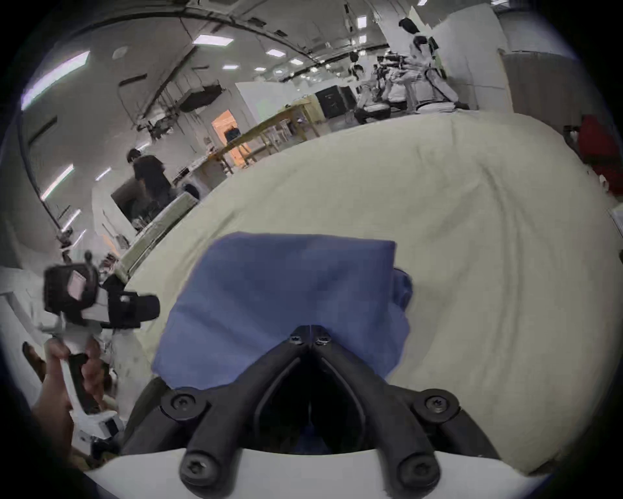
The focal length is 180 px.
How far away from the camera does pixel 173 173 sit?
5.51 metres

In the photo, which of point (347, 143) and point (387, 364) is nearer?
point (387, 364)

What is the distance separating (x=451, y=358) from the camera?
8.6 cm

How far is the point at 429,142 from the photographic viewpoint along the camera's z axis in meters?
0.34

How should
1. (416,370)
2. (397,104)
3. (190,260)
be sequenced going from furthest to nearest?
(397,104), (190,260), (416,370)

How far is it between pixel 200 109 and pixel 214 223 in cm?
873.0

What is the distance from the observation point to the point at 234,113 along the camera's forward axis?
17.805 ft

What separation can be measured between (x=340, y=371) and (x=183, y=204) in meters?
2.29

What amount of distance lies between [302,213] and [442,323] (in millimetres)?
254

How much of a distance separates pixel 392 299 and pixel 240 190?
2.277ft

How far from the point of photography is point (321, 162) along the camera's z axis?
0.49 m

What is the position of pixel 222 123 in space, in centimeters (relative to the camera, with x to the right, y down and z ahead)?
(-365.2, -518.2, 582.8)

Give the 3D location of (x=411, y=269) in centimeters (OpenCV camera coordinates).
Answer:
(9.1, 1.8, 15.1)

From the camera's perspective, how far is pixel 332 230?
0.24 metres

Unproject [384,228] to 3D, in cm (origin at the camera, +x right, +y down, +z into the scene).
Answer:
(8.5, -2.5, 20.3)

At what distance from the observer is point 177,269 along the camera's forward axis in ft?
1.26

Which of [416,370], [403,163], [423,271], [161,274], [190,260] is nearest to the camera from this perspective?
[416,370]

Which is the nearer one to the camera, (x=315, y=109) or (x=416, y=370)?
(x=416, y=370)

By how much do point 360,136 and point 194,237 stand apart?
0.68 metres

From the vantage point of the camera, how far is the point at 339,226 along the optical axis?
240 mm

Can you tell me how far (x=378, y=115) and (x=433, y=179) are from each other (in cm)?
357.9

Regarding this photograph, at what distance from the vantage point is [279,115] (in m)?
1.47

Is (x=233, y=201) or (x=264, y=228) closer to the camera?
(x=264, y=228)
